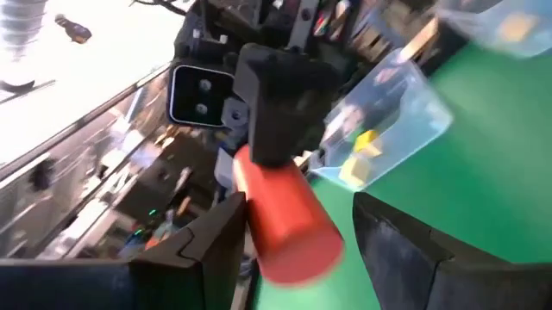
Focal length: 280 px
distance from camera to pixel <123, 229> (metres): 3.50
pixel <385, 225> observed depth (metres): 0.08
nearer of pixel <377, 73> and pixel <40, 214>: pixel <377, 73>
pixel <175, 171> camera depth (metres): 4.13
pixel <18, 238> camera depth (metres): 3.12
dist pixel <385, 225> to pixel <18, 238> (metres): 4.34
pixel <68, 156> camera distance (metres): 3.45
